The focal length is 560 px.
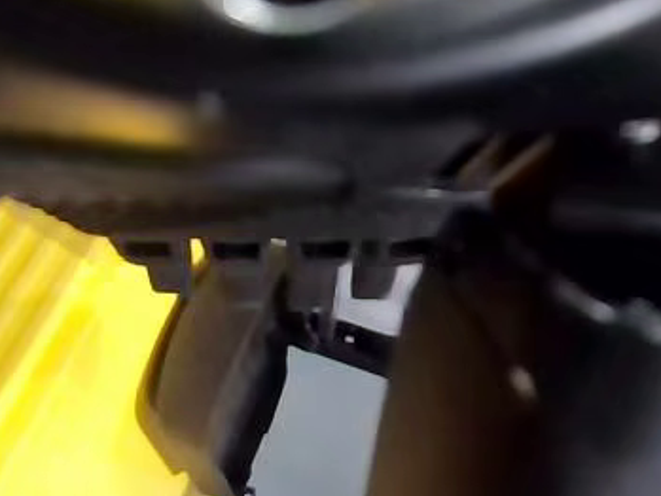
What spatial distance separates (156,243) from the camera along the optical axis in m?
0.10

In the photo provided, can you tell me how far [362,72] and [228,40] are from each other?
0.01 meters

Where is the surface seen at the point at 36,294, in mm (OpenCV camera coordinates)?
(-94, 15, 173)

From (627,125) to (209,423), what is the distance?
233mm

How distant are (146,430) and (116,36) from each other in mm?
270

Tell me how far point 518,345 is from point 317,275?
63 millimetres

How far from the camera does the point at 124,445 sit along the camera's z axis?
25.8 cm

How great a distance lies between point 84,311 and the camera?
186mm

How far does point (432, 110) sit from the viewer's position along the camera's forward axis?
51mm

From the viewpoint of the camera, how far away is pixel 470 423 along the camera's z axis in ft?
0.17

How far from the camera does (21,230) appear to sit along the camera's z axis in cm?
18.4

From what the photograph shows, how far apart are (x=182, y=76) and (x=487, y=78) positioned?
0.080ft

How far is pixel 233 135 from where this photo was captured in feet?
0.17

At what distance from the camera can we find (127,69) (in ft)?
0.16

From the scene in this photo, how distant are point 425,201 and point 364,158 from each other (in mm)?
11

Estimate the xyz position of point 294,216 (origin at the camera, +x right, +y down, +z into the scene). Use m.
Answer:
(-0.004, -0.003, 0.069)

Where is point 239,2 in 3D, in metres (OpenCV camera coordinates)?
(-0.007, -0.018, 0.047)

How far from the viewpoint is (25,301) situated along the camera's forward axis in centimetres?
17.1
